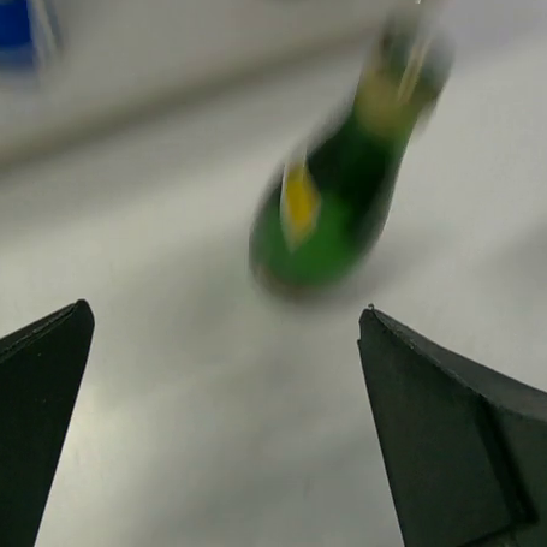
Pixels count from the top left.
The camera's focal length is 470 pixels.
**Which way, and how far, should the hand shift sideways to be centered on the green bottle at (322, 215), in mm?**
Right by 43mm.

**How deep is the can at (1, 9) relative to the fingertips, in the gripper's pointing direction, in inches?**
6.4in.

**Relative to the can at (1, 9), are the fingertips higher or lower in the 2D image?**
Lower.

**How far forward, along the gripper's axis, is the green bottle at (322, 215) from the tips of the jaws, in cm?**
7.7cm.

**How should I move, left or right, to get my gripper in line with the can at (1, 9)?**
Left.

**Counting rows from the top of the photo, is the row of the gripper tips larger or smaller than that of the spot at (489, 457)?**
Smaller.

